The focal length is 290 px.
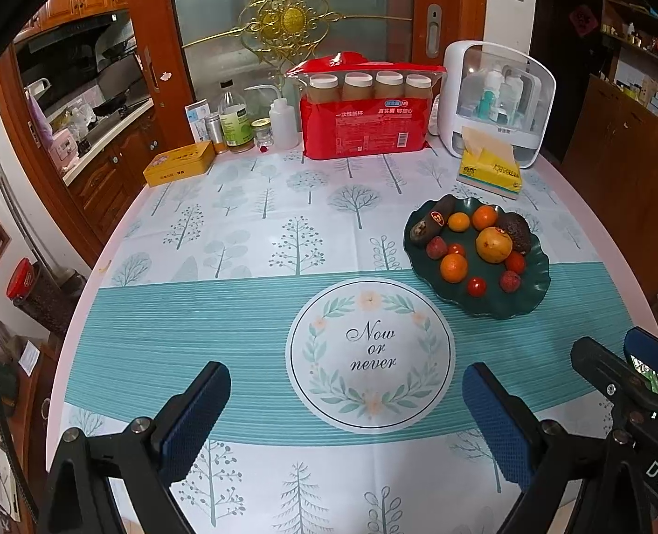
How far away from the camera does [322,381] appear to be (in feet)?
0.991

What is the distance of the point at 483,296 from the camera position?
346 mm

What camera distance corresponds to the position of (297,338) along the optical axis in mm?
340

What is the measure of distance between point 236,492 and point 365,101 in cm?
64.6

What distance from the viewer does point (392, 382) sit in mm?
295

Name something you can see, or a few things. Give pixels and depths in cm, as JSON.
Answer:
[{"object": "yellow tin", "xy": [179, 168], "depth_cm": 61.0}, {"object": "dark green plate", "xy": [487, 303], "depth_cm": 33.4}, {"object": "yellow tissue pack", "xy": [489, 167], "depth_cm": 47.9}]

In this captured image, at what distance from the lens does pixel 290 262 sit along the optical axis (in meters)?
0.420

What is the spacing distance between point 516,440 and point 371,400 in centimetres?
24.5

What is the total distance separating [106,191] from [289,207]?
53.22 inches

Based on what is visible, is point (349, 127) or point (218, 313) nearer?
point (218, 313)

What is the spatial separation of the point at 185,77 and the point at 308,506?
91.6cm

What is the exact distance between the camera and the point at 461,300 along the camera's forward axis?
33.1 cm

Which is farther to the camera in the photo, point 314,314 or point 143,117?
point 143,117

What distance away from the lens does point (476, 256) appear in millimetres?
394

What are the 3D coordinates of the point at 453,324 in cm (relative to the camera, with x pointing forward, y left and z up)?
(33.4, -15.7, -7.2)

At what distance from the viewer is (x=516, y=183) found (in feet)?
1.522

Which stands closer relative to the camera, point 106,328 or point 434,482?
point 434,482

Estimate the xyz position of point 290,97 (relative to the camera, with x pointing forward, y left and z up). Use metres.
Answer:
(0.605, 0.097, 0.411)
